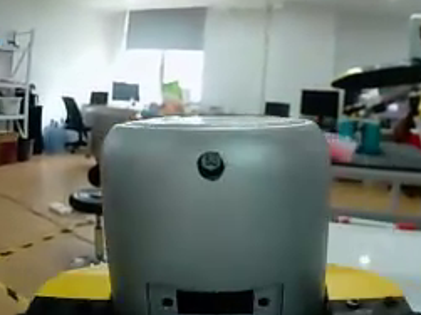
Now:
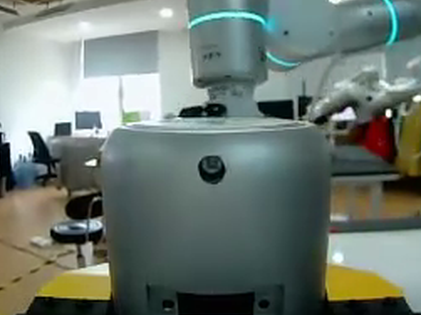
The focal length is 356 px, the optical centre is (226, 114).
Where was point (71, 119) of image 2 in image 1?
[108, 89]
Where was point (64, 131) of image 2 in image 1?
[100, 100]
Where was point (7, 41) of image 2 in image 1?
[50, 3]
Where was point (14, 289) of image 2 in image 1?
[23, 254]
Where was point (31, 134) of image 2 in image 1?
[65, 100]
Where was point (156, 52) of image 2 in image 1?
[203, 30]
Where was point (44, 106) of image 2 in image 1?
[82, 73]
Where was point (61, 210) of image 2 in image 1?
[85, 178]
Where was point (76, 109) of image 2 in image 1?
[114, 80]
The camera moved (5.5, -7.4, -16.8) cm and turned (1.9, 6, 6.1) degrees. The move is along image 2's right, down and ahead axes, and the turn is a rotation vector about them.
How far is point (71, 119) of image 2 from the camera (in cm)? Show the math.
Same point in image 1: (108, 89)
Lens distortion: too large to triangulate
Depth by eye ≈ 561.3 cm
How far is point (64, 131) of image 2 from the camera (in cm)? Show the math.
Same point in image 1: (100, 100)
Lens distortion: too large to triangulate
Depth by eye ≈ 532.1 cm
